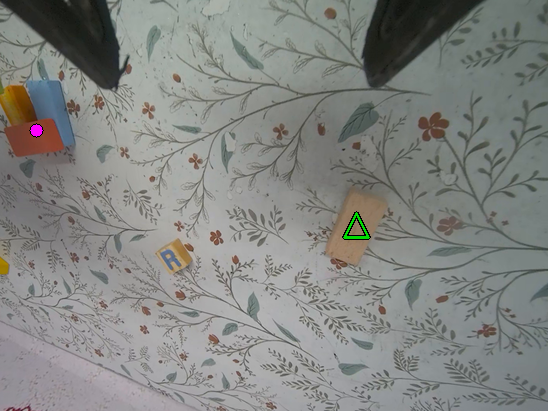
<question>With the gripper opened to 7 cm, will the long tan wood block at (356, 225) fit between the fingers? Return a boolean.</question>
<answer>true</answer>
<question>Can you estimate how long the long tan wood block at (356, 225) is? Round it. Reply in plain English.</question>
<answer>Maybe 6 cm.</answer>
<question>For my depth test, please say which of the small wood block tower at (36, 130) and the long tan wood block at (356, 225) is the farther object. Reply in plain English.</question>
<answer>The small wood block tower is deeper.</answer>
